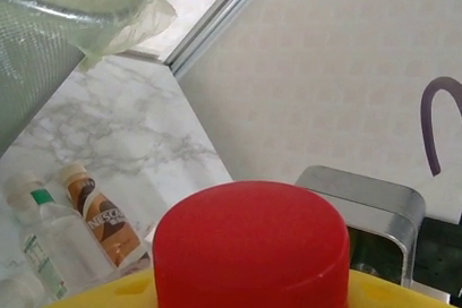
Could the fingertips reach the red cap at pixel (250,255) only by traveling more than 8cm in a straight line?
no

The white-labelled bottle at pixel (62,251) left of gripper?
yes

Looking at the red cap at pixel (250,255), would the white-labelled bottle have to come closer to the camera or go farther from it to end up there?
closer

